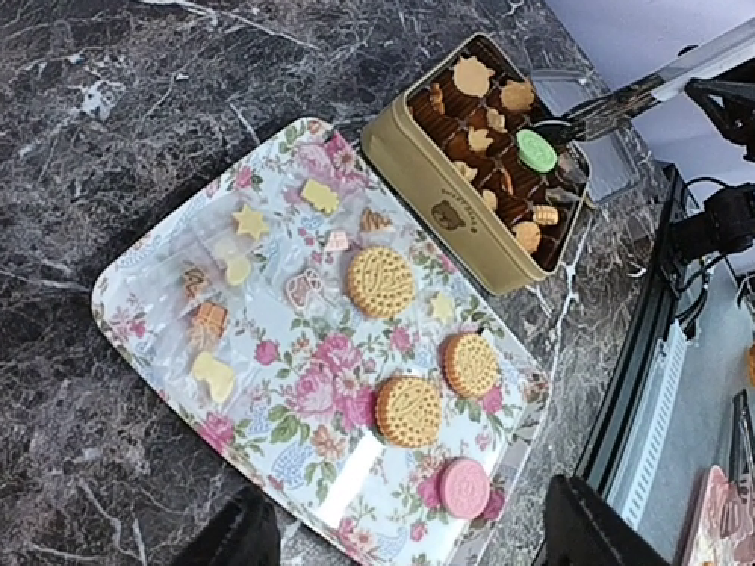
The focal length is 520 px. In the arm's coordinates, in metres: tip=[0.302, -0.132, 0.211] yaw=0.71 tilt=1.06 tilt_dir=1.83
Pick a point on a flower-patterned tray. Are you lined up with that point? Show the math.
Flower-patterned tray: at (295, 426)
Spot straight below the gripper: (181, 480)
Offset right in the picture ≈ 0.063 m
Offset up in the picture ≈ 0.038 m
Picture right, in the arm's axes = (cos(yaw), sin(yaw)) = (cos(0.71), sin(0.71)) = (0.758, 0.652)
Picture up, in the arm's axes = (-sin(yaw), cos(yaw)) = (-0.652, 0.758)
Move = offset right × picture right + offset up × picture up = 0.063 × (0.758, 0.652) + 0.038 × (-0.652, 0.758) = (0.023, 0.070) m
Target = tip + move = (0.302, -0.132) + (0.023, 0.070) = (0.325, -0.062) m
Distance to move = √(0.023² + 0.070²) = 0.074 m
Lined up (within 0.02 m)? 0.074 ≥ 0.02, so no
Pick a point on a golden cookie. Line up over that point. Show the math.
Golden cookie: at (379, 274)
Spot straight below the gripper: (181, 480)
Offset right in the picture ≈ 0.111 m
Offset up in the picture ≈ 0.140 m
Picture right, in the arm's axes = (cos(yaw), sin(yaw)) = (cos(0.71), sin(0.71)) = (0.758, 0.652)
Picture up, in the arm's axes = (-sin(yaw), cos(yaw)) = (-0.652, 0.758)
Move = offset right × picture right + offset up × picture up = 0.111 × (0.758, 0.652) + 0.140 × (-0.652, 0.758) = (-0.007, 0.178) m
Target = tip + move = (0.302, -0.132) + (-0.007, 0.178) = (0.295, 0.046) m
Distance to move = √((-0.007)² + 0.178²) = 0.178 m
Lined up already (within 0.02 m)? 0.178 ≥ 0.02, so no
